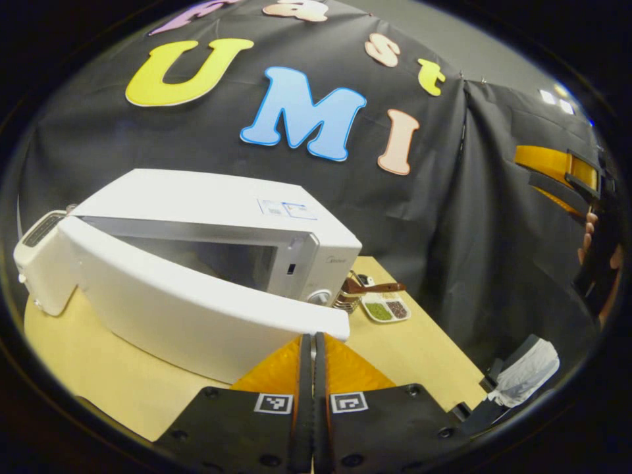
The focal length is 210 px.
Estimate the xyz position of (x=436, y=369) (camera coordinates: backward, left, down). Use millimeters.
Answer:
(-381, -324, 396)

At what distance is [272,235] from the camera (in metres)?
0.277

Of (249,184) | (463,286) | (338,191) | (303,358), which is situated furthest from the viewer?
(463,286)

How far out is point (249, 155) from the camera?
547 millimetres

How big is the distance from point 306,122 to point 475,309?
121.8cm

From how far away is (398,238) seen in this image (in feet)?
3.023

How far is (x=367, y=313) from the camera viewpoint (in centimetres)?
55.1

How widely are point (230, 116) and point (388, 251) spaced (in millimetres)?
878

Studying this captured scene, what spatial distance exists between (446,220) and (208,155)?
3.302ft

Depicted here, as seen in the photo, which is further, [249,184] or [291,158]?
[291,158]

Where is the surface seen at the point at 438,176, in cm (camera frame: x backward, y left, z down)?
(-83.8, -58.1, -32.9)

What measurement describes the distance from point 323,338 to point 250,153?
57.9 cm

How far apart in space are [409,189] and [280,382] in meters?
0.921

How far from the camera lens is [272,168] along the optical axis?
60.0 centimetres

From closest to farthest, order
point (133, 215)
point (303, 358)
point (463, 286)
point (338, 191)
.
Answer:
1. point (303, 358)
2. point (133, 215)
3. point (338, 191)
4. point (463, 286)

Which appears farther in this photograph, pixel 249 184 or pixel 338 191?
pixel 338 191

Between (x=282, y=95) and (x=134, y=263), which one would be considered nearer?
(x=134, y=263)

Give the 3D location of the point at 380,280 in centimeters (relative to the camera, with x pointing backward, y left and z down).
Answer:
(-74.0, -24.1, 18.1)

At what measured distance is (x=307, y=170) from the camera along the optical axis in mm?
645

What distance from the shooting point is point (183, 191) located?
292 mm

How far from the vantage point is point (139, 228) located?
0.612 feet

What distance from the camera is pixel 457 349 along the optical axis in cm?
45.9

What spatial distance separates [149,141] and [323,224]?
1.734ft
